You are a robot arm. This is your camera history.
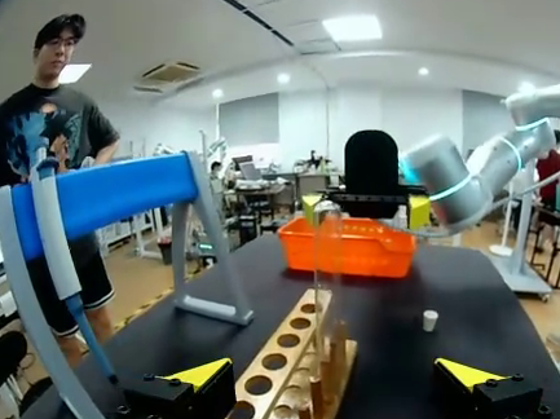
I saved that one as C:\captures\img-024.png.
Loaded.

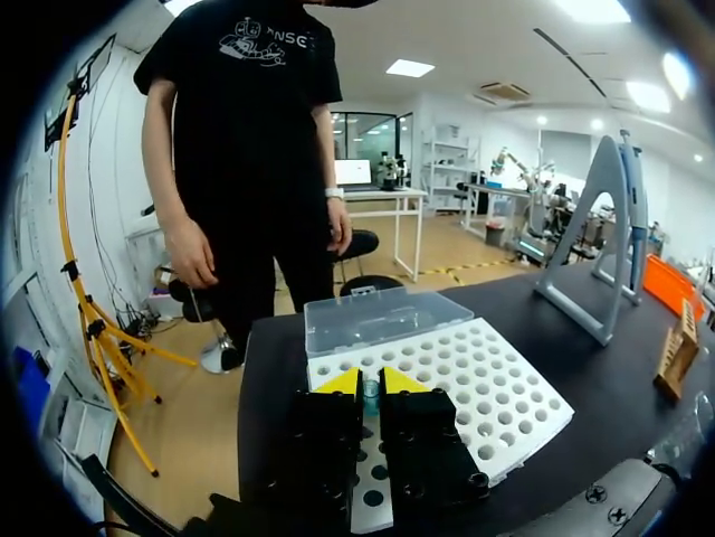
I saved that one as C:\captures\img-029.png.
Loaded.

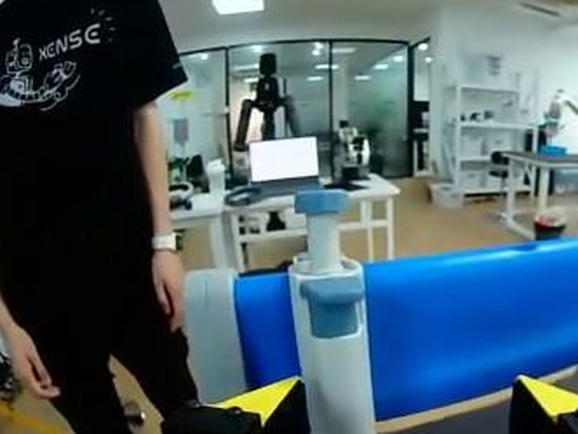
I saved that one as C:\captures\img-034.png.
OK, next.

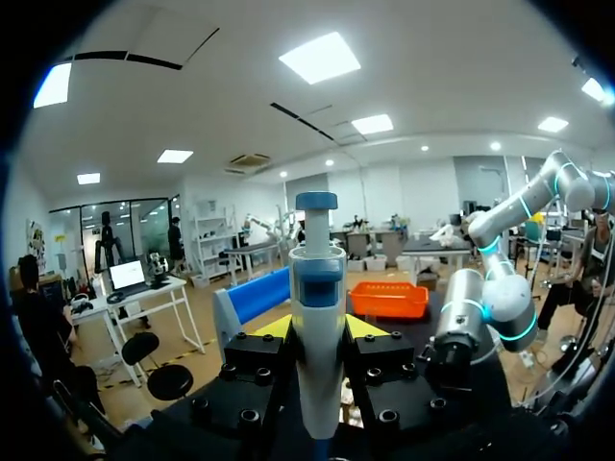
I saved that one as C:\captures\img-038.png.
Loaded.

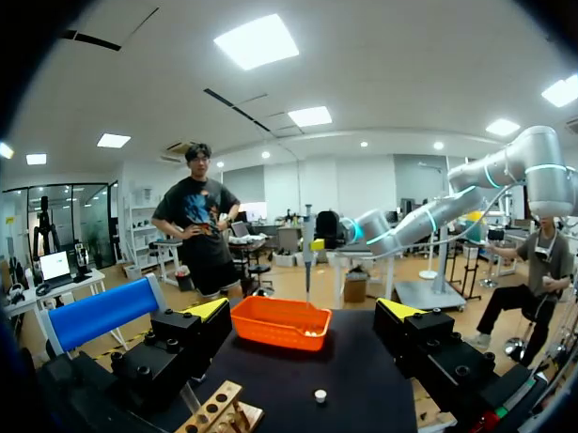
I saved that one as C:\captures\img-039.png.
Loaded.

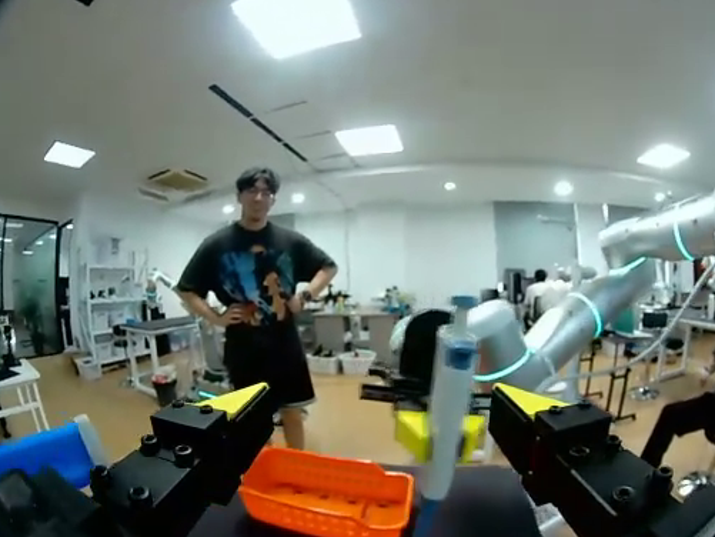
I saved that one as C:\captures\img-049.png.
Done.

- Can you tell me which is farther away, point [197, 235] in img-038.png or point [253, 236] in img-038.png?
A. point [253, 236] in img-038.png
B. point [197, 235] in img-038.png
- A. point [253, 236] in img-038.png
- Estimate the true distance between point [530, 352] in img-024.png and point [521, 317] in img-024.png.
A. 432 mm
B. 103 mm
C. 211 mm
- B. 103 mm
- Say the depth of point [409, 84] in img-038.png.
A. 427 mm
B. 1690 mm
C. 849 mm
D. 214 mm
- B. 1690 mm
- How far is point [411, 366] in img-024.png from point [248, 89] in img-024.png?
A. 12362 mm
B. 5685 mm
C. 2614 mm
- B. 5685 mm
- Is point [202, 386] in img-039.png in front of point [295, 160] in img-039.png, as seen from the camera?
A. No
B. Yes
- B. Yes
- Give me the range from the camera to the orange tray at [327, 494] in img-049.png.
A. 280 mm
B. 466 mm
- B. 466 mm
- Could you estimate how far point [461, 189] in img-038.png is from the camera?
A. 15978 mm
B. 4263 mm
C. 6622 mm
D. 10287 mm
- B. 4263 mm
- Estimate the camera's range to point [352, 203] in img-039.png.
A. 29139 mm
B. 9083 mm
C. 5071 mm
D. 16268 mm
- C. 5071 mm
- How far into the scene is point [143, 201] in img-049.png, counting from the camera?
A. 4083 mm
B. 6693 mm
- A. 4083 mm
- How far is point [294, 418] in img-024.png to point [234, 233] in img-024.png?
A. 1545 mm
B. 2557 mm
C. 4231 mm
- B. 2557 mm
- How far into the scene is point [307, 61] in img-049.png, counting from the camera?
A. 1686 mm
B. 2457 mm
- A. 1686 mm
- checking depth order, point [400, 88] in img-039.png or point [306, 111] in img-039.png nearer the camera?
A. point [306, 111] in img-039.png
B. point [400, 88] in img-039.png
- B. point [400, 88] in img-039.png
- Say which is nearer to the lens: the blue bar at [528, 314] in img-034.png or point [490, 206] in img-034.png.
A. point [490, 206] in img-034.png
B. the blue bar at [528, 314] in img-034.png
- B. the blue bar at [528, 314] in img-034.png
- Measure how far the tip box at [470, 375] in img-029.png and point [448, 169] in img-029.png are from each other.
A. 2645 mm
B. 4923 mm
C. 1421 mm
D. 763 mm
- B. 4923 mm
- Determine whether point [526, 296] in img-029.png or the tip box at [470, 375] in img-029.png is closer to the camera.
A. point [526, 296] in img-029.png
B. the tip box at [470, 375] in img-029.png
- B. the tip box at [470, 375] in img-029.png
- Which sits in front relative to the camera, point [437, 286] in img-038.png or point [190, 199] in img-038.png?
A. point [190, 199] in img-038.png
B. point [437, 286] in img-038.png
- B. point [437, 286] in img-038.png
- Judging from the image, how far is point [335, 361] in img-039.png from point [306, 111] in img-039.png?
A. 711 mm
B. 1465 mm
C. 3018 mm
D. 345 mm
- C. 3018 mm
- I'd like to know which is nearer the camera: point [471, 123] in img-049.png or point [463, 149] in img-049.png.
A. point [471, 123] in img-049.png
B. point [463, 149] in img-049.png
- A. point [471, 123] in img-049.png
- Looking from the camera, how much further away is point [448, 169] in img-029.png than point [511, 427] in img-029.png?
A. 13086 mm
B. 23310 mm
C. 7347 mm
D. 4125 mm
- D. 4125 mm
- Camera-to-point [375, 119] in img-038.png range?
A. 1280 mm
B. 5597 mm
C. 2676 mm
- C. 2676 mm
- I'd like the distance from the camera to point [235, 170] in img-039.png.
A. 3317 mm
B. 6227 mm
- B. 6227 mm
